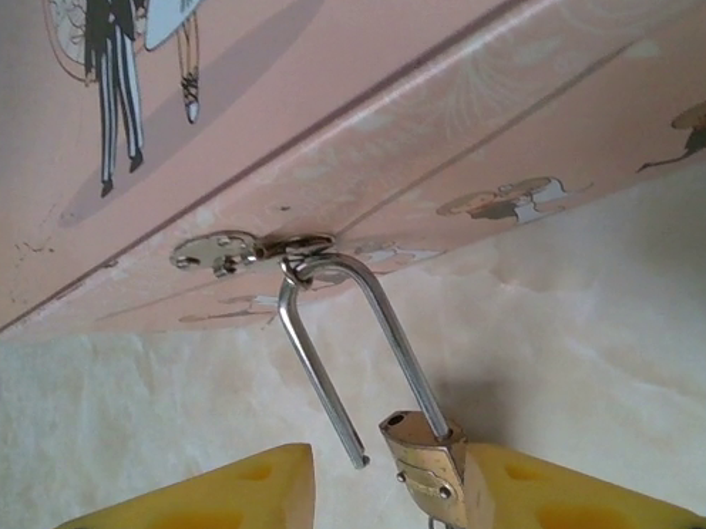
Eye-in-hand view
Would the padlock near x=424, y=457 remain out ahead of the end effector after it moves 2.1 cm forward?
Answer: Yes.
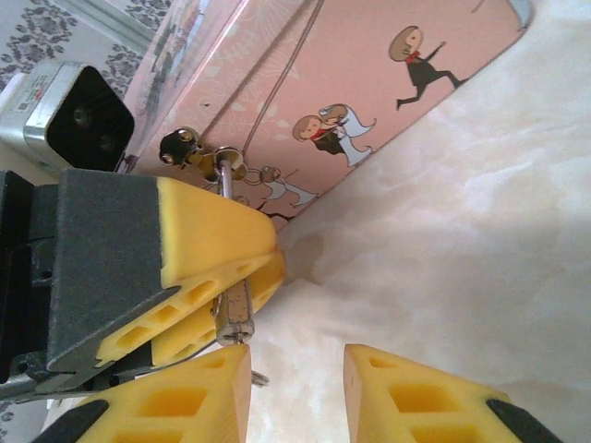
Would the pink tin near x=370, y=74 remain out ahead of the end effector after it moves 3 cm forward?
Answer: Yes.
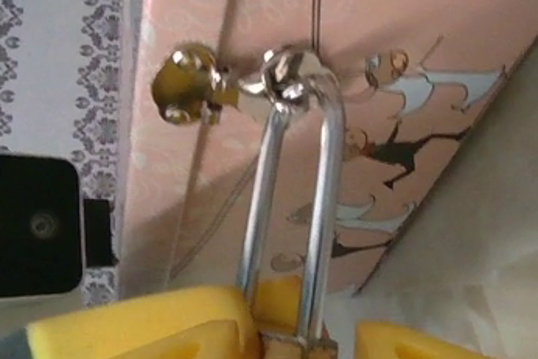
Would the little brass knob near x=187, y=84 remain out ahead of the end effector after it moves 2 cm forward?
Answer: Yes.
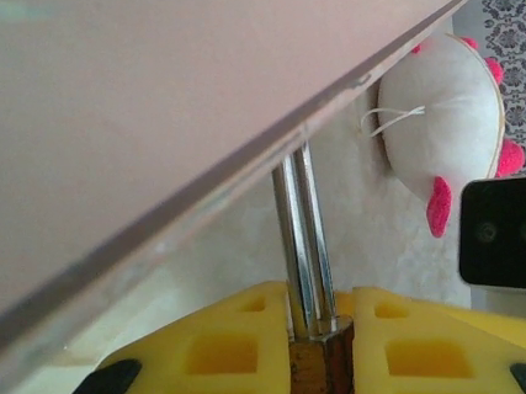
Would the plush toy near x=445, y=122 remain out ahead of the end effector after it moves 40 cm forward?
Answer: No.
